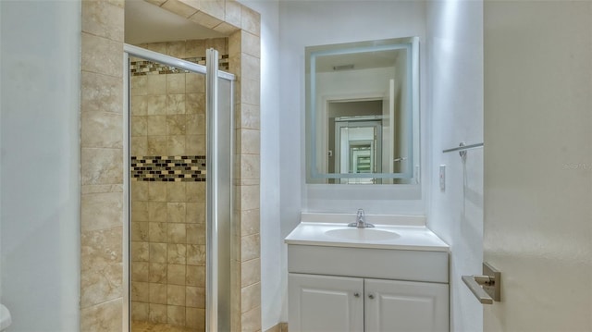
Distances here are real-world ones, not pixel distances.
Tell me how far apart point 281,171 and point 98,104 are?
1249mm

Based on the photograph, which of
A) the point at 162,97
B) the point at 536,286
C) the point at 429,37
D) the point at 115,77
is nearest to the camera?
the point at 536,286

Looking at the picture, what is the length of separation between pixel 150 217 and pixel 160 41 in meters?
1.46

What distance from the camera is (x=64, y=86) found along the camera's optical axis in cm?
109

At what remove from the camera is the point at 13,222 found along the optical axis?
94 cm

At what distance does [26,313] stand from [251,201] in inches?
44.8

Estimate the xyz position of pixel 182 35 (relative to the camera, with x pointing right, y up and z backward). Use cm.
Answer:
(-84, 97, -216)

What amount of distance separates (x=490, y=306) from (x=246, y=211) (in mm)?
1429

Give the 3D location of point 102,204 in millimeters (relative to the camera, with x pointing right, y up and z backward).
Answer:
(-801, -161, -1200)

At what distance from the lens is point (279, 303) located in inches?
83.5

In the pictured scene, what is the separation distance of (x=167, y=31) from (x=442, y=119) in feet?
6.39

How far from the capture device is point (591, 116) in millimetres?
369

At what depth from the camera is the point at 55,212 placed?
1063mm

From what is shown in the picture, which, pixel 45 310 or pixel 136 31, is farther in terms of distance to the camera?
pixel 136 31

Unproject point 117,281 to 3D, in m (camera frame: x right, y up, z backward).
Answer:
(-0.76, -0.49, -1.24)

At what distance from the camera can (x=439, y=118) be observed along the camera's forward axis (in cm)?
163

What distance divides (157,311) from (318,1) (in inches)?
89.4

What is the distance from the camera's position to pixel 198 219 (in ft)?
5.39

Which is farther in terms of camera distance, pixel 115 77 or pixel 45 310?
pixel 115 77

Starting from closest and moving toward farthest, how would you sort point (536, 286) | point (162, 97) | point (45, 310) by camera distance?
point (536, 286) → point (45, 310) → point (162, 97)

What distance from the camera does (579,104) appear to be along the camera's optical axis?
15.3 inches

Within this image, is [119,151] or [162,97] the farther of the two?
[162,97]

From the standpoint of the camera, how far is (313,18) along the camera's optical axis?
7.00ft
